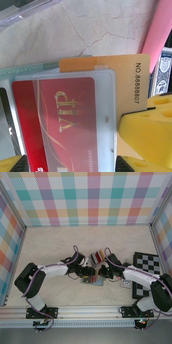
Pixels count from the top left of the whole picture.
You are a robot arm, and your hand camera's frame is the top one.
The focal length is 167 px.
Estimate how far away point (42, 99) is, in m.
0.10
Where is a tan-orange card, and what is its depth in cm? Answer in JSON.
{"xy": [119, 67], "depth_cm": 9.7}
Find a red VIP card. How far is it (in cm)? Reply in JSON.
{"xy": [64, 127], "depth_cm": 10.8}
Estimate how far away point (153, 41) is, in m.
0.22
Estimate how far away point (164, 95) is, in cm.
11.8
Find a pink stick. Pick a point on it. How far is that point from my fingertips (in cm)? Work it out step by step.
Where the fingertips would meet: at (72, 164), depth ≈ 9.3 cm
Pink stick: at (166, 29), depth ≈ 21.6 cm
Forward = object depth - fingertip depth = 21.6 - 9.3 = 12.3 cm
Right of the fingertips ≈ 12.5 cm
Down from the fingertips ≈ -13.0 cm
Straight-line distance = √(forward² + right² + down²) = √(12.3² + 12.5² + (-13.0)²) = 21.8 cm
